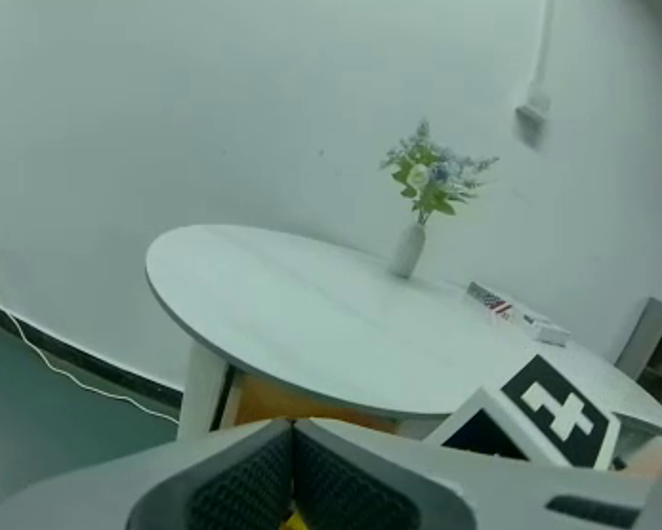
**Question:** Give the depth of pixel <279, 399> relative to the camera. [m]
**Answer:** About 0.364 m.

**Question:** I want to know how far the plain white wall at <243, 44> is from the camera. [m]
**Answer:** About 0.637 m.

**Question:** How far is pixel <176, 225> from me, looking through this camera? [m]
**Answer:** About 0.738 m.

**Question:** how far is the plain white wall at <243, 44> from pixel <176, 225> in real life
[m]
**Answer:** About 0.529 m.

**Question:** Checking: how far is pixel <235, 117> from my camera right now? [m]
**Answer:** About 0.683 m.

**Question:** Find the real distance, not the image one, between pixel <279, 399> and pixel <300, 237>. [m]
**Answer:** About 0.422 m.

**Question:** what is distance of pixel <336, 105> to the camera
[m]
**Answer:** About 0.700 m.

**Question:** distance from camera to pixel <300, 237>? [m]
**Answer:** About 0.702 m.

